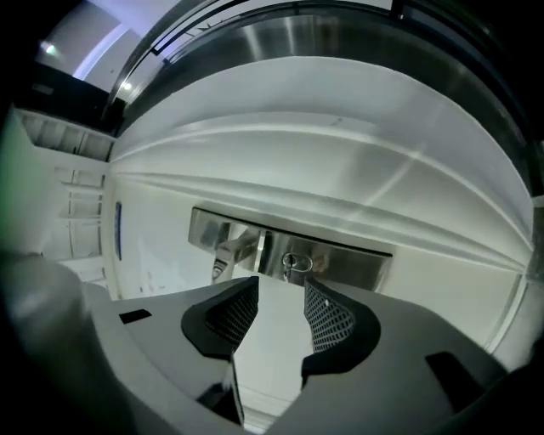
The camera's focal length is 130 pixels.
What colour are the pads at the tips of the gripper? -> Black
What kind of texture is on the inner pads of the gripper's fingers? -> A grid-like mesh texture
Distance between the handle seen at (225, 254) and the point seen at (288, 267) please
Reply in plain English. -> The straight-line distance between the handle seen at (225, 254) and the point seen at (288, 267) is 3.3 in.
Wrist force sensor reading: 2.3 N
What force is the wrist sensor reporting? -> The wrist sensor is reporting a force of 2.3 N.
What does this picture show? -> A wide-angle view past two gripper fingers towards a pale surface with a shiny metallic rectangular piece on it.
